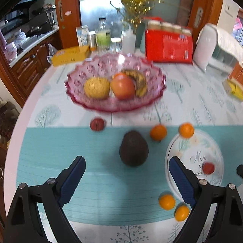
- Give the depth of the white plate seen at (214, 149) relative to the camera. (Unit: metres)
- About 0.248 metres
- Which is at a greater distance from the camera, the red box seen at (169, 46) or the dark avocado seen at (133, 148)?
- The red box
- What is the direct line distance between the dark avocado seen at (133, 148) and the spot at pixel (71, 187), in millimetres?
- About 140 millimetres
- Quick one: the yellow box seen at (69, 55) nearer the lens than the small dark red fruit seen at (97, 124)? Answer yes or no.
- No
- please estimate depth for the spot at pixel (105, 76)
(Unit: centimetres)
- About 37.4 centimetres
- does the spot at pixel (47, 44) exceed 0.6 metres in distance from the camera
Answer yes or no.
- Yes
